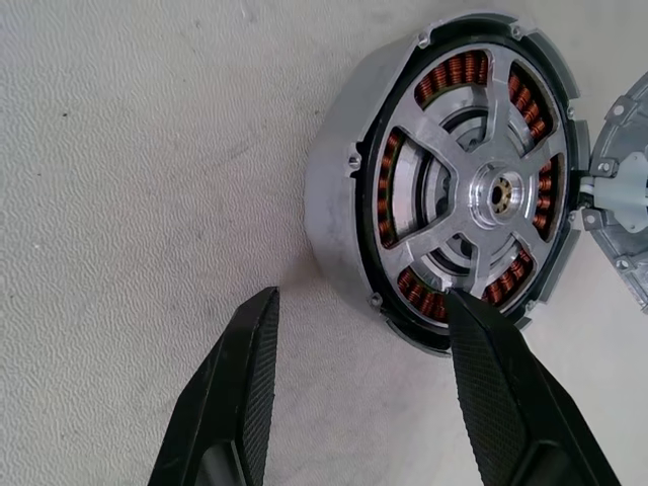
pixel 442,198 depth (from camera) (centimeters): 11.3
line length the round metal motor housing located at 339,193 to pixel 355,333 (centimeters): 5.3
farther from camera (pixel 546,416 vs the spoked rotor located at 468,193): spoked rotor located at 468,193
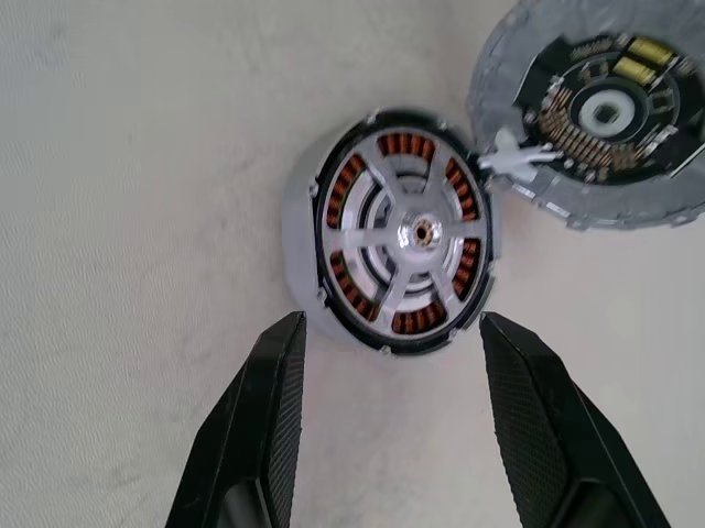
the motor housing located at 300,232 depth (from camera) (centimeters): 14.2
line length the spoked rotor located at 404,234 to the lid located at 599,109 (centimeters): 7.5
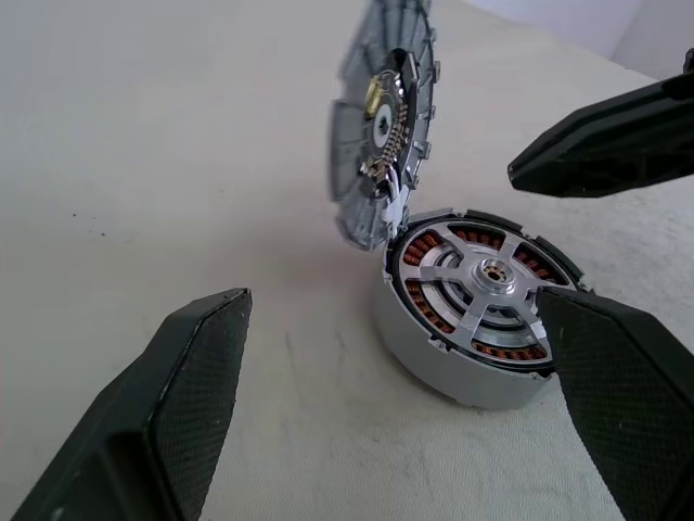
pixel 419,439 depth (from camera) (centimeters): 15.0
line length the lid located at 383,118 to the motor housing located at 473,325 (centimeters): 8.0
